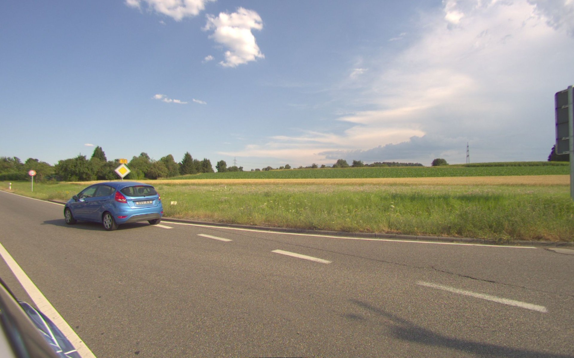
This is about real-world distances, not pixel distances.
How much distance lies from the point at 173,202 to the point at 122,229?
60.6 inches

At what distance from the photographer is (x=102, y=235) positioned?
8084 millimetres

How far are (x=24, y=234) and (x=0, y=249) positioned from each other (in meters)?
2.19

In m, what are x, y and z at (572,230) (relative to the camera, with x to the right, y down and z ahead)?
(6.80, 1.19, 6.99)

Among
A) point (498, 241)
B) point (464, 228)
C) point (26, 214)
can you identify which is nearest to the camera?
point (498, 241)

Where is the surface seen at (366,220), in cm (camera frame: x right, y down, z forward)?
(266, 133, 951)

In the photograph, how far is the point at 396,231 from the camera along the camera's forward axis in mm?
8180

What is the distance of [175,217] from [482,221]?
876 centimetres

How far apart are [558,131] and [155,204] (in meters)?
15.7

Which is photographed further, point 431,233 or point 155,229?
point 155,229

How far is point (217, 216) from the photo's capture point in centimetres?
1186

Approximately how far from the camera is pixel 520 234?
738cm

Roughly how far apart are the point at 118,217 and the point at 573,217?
1220cm

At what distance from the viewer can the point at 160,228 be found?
9356 millimetres

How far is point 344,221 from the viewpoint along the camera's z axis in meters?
8.67

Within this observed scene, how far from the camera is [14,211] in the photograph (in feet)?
50.1

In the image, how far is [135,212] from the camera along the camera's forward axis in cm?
818

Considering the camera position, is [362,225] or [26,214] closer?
[362,225]

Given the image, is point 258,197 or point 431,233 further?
point 258,197

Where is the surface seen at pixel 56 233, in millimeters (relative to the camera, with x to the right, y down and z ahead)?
(-6411, 1541, 8448)

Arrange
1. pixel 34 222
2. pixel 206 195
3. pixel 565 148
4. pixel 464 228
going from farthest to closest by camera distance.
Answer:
pixel 206 195, pixel 565 148, pixel 34 222, pixel 464 228

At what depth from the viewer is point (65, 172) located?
7336 centimetres

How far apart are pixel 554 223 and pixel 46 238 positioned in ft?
41.2
